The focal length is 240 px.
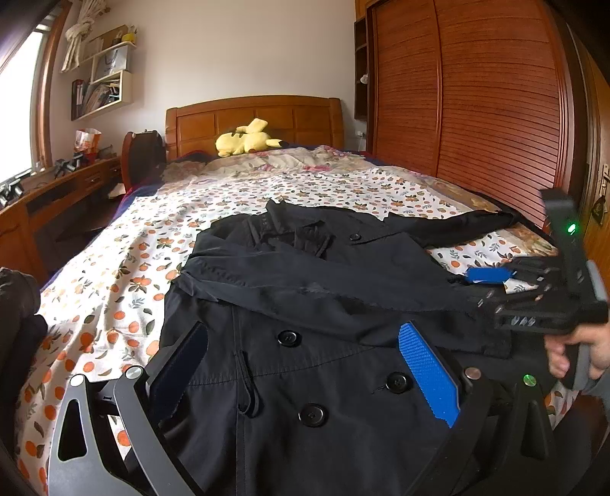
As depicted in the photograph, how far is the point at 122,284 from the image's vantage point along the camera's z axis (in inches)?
13.37

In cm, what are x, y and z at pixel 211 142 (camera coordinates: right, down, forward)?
(-73.2, -90.9, 160.0)

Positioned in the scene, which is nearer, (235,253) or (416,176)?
(235,253)

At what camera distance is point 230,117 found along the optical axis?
1578 millimetres

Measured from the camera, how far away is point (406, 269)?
1.216ft

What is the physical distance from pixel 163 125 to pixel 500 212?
89.57 inches

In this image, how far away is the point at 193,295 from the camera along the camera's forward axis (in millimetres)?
319

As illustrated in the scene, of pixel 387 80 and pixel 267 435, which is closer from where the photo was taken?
pixel 267 435

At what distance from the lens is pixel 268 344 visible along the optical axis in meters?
0.26

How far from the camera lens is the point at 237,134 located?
1541 millimetres

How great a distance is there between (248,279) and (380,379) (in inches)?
9.67

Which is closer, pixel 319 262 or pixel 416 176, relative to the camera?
pixel 319 262

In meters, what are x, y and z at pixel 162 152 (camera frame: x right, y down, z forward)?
(-1.112, -0.824, 1.466)

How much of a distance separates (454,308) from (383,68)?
177.8 centimetres

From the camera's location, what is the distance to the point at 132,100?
1.27 metres

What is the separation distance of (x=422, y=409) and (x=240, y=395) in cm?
17.4

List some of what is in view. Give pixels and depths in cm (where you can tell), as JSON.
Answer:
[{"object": "lowest black button", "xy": [312, 415], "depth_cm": 17.9}, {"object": "orange-print sheet", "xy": [114, 274]}]

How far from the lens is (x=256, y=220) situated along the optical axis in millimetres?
553
